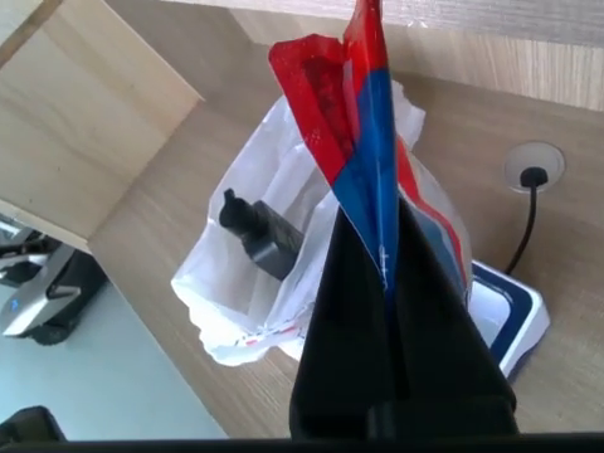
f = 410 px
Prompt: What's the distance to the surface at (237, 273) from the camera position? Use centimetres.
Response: 50.0 cm.

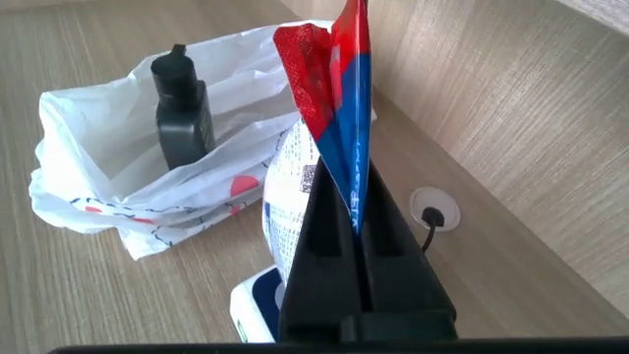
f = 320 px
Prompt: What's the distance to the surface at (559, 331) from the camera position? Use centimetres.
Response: 28.9 cm.

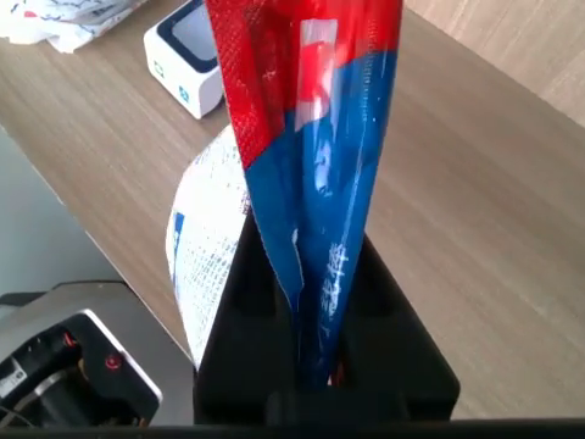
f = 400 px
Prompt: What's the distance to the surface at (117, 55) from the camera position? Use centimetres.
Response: 44.3 cm.

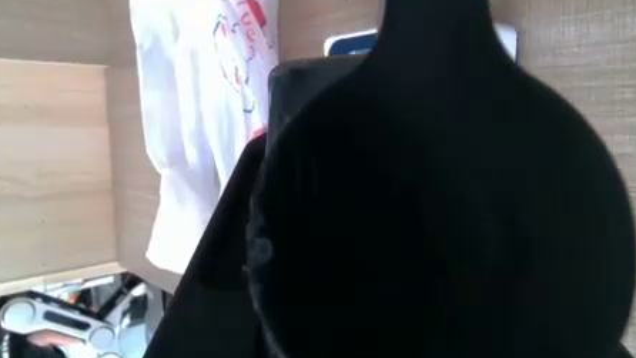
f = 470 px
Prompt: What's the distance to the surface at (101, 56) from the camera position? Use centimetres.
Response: 71.3 cm.

